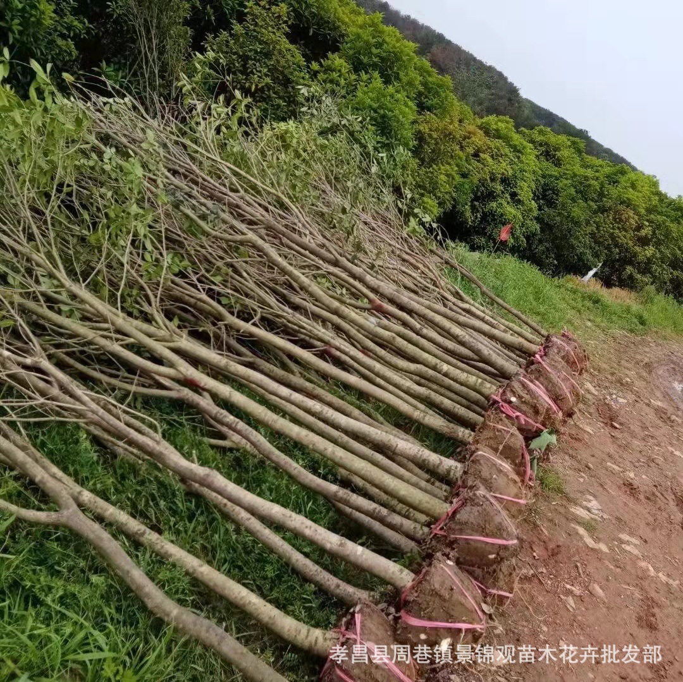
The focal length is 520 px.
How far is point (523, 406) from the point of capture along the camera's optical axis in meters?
2.61

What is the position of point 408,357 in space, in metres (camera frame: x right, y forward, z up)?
(0.39, 3.07, -0.10)

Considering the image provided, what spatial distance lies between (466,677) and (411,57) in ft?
25.1

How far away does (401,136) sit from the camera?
6.32 metres

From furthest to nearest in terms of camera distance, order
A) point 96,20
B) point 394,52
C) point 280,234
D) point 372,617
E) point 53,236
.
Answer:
point 394,52, point 96,20, point 280,234, point 53,236, point 372,617

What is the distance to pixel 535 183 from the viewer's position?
34.9 ft

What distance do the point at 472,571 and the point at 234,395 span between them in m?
1.24

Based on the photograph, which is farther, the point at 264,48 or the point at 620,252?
the point at 620,252

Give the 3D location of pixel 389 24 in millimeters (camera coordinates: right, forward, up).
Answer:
(792, 8508, 5187)

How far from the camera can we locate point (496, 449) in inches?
93.3

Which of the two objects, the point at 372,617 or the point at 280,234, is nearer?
the point at 372,617

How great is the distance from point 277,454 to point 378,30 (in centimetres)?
703

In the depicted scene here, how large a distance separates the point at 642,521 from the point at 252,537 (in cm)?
260

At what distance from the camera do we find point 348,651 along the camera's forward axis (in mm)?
1641

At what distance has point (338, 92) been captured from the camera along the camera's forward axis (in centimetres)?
659

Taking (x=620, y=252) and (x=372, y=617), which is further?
(x=620, y=252)

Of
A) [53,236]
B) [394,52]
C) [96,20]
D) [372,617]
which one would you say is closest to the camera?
[372,617]

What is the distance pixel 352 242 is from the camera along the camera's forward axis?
3.89 meters

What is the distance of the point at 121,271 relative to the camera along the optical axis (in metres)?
2.89

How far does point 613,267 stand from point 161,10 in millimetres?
10618

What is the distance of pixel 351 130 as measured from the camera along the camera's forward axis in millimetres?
5801

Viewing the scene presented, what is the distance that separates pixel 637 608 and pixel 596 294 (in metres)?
6.90

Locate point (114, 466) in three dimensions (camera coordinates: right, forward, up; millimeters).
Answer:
(-1054, 2416, -585)
